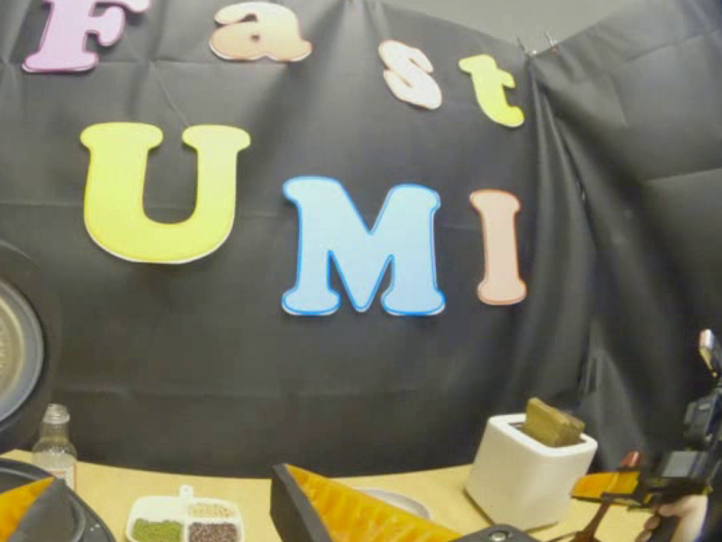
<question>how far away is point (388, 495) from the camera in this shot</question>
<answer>About 65.0 cm.</answer>
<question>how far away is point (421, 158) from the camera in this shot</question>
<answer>About 101.4 cm.</answer>
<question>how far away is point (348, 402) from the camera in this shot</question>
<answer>About 88.0 cm.</answer>
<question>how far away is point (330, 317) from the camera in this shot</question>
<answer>About 87.8 cm.</answer>
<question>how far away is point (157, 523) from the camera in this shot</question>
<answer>About 45.8 cm.</answer>
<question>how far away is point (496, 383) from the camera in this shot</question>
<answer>About 103.6 cm.</answer>
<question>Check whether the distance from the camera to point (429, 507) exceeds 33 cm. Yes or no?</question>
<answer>Yes.</answer>
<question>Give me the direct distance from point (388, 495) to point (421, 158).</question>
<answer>About 81.0 cm.</answer>
